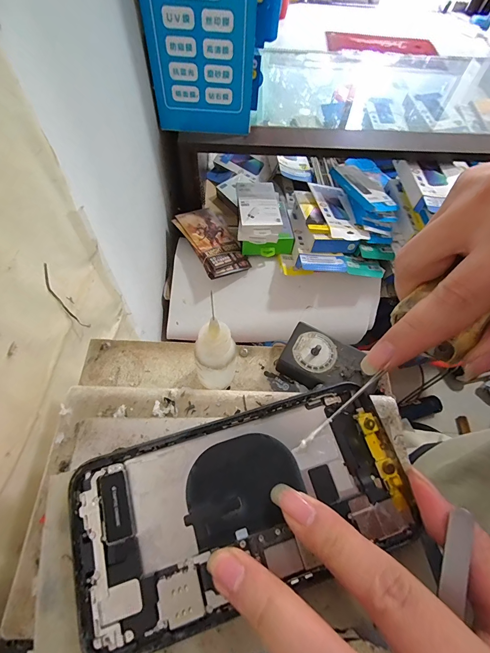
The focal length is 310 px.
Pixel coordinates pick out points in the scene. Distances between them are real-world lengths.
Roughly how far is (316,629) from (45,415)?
0.343m

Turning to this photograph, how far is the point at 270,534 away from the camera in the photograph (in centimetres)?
13.8

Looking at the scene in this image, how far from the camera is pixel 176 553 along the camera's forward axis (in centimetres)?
13.7

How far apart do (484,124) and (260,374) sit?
4.399ft

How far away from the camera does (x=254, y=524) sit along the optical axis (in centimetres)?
14.2

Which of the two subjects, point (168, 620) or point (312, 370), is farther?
point (312, 370)

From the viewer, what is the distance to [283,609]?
0.361 ft

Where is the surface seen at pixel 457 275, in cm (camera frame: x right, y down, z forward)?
(9.5, -2.3, 14.0)

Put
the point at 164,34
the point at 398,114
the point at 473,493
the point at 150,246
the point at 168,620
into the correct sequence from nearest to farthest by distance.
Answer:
the point at 168,620, the point at 473,493, the point at 164,34, the point at 150,246, the point at 398,114

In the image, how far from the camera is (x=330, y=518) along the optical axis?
0.134m

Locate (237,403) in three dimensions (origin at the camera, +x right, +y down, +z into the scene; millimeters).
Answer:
(-5, 54, 224)

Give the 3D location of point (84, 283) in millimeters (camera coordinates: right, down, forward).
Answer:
(-215, -58, 422)

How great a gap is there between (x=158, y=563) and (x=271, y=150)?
843mm

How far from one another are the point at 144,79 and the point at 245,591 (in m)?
0.836

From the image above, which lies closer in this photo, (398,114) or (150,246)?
(150,246)

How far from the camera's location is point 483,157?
802 millimetres

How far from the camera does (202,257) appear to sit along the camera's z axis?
839mm

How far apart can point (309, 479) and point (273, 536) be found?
29 millimetres

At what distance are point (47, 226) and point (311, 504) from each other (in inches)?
14.59

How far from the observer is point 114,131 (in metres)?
0.645

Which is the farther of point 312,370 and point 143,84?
point 143,84

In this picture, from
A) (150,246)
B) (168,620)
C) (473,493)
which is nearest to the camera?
(168,620)

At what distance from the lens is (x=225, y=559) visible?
0.420ft
